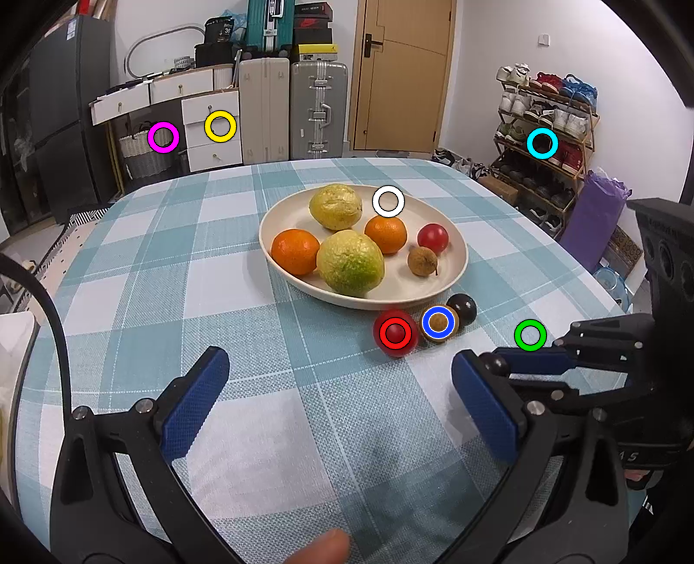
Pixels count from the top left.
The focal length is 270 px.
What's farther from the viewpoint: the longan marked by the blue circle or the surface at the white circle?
The surface at the white circle is farther.
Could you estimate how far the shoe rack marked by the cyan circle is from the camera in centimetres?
The shoe rack marked by the cyan circle sits about 134.6 cm away.
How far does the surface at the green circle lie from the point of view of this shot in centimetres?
The surface at the green circle sits about 22.3 cm away.
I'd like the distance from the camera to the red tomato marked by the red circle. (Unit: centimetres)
Close to 18.9 cm.
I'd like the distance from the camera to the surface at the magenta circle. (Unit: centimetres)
Somewhere near 159.2 cm.
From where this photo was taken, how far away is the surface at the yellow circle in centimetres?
About 167.7 cm from the camera.
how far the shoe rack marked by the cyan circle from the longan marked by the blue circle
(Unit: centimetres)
My estimate is 204.7 cm.
